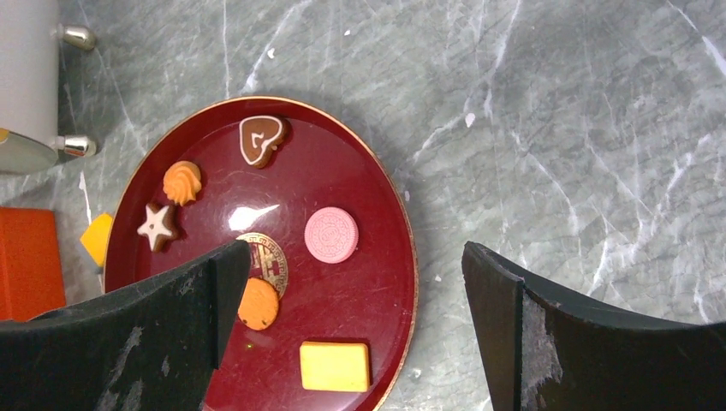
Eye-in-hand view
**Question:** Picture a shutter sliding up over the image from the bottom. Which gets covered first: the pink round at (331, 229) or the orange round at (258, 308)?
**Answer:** the orange round

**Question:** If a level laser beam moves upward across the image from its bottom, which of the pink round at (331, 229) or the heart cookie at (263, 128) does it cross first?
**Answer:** the pink round

